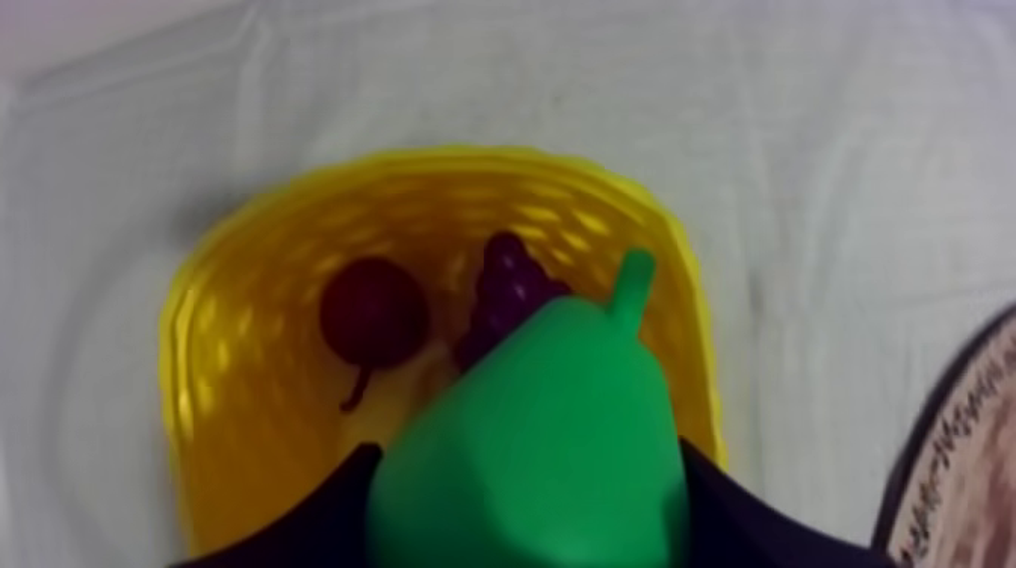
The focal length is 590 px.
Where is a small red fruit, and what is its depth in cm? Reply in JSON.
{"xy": [374, 310], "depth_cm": 26.6}
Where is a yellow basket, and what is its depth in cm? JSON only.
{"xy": [195, 378], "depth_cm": 21.0}
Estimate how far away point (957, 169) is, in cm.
30.2
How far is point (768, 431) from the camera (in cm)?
29.6
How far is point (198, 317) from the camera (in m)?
0.213
